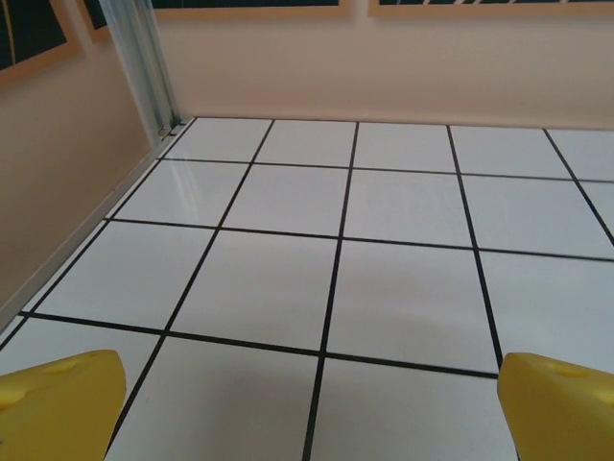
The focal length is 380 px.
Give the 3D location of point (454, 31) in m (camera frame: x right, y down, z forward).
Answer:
(0.156, -0.211, 0.394)

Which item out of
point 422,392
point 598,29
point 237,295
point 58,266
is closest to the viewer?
point 422,392

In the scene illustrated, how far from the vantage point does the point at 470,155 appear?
37.3 centimetres

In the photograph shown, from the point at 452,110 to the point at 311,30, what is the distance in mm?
187

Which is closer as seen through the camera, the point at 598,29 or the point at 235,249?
the point at 235,249

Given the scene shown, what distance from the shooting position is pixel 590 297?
0.790 ft

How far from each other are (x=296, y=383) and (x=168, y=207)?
0.202 m

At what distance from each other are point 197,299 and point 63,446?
185mm

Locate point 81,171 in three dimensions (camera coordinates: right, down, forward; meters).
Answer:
(-0.224, -0.061, 0.377)

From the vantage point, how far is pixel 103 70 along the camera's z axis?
1.340 feet

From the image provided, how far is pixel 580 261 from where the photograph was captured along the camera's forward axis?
0.263 meters

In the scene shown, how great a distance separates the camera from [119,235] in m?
0.310

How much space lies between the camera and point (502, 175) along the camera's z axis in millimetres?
345

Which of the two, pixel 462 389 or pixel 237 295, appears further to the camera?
pixel 237 295

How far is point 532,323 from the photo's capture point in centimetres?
22.9

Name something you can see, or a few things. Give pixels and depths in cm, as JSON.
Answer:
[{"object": "beige wall", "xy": [384, 58], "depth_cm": 42.4}, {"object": "metal post", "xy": [144, 58], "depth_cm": 44.8}]

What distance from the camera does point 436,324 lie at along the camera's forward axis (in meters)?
0.232

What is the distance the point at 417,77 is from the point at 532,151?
148 millimetres
